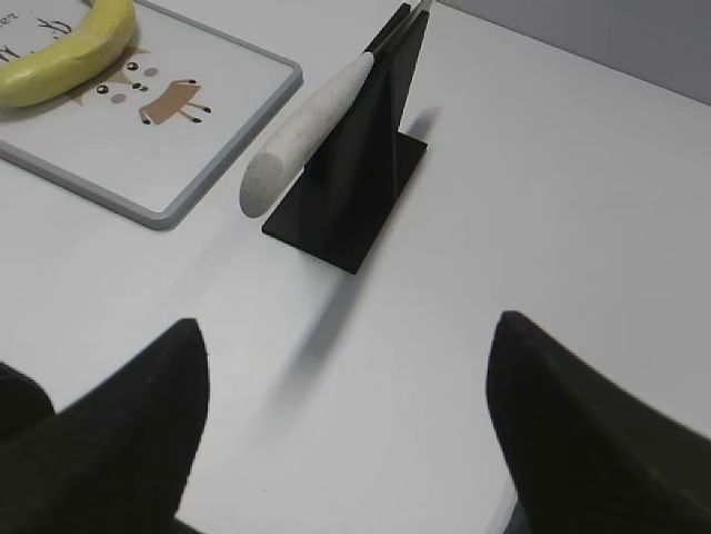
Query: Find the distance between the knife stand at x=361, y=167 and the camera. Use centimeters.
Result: 39.6 cm
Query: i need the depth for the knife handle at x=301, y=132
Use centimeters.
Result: 26.0 cm
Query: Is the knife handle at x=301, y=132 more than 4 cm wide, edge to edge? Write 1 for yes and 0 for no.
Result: 0
